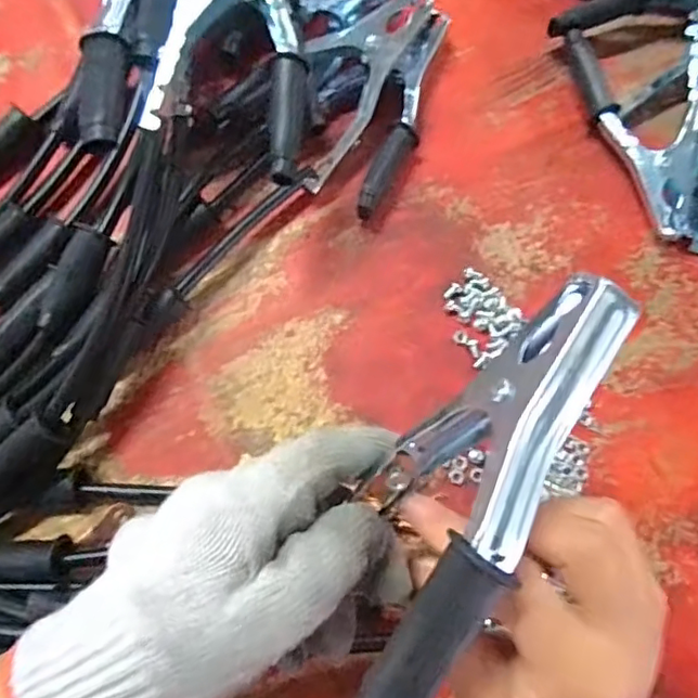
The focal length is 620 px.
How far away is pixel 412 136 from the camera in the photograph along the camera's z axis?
384 mm

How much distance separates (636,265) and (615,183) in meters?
0.055

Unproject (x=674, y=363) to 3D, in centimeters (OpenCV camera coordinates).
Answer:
(19.6, 0.8, 37.4)

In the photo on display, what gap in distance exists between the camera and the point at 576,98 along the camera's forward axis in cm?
40.7

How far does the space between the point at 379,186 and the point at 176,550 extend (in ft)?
0.830

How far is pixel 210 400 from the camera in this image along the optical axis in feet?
1.192

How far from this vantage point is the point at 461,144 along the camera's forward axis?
0.403m

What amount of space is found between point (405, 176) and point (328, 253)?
2.80 inches

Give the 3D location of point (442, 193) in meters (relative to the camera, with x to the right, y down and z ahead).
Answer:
(0.060, -0.100, 0.394)

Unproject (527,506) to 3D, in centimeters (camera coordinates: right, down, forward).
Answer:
(5.1, 4.5, 17.9)

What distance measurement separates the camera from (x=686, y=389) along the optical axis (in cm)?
37.1

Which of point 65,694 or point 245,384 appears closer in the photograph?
point 65,694

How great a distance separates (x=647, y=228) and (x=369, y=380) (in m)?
0.202

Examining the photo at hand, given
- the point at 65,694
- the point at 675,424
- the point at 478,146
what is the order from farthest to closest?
1. the point at 478,146
2. the point at 675,424
3. the point at 65,694

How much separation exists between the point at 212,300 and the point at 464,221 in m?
0.165

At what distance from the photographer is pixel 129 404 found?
0.363 meters

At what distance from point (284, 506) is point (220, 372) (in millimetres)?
171

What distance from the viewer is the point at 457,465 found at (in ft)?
1.165

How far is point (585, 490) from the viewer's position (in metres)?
0.354

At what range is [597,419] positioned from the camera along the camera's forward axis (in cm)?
36.4

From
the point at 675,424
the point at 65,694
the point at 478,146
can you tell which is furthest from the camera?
the point at 478,146

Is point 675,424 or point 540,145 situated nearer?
point 675,424
